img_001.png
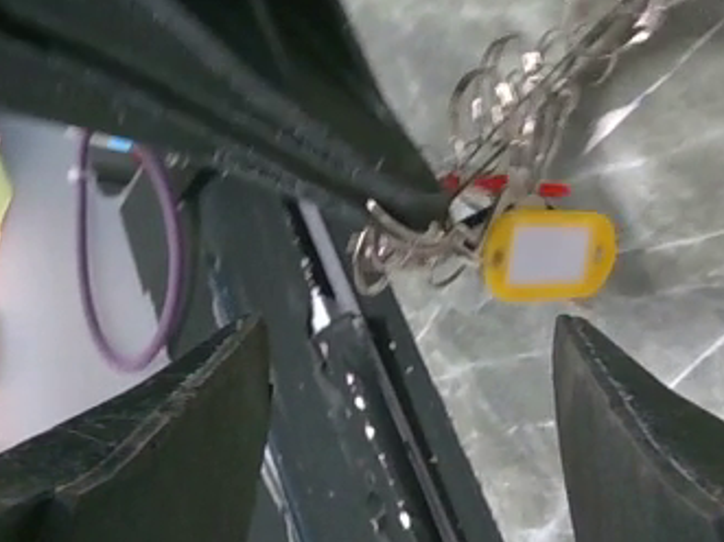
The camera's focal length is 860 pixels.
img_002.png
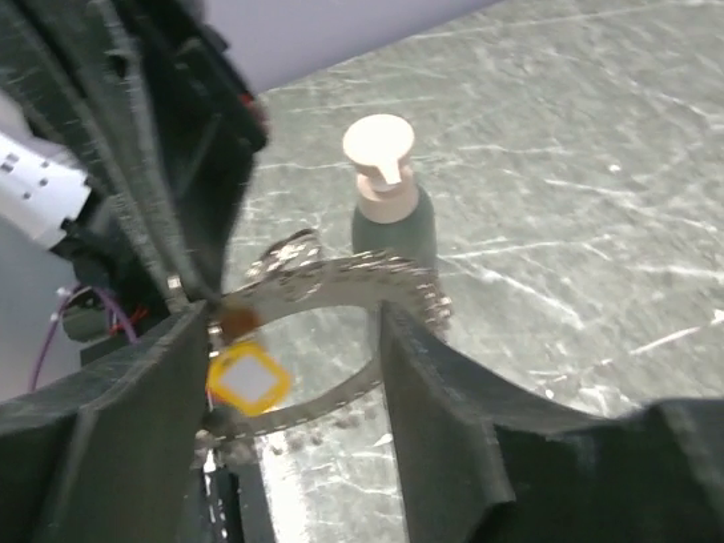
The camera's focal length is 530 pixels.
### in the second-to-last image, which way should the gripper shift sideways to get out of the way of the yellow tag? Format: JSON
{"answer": "left"}

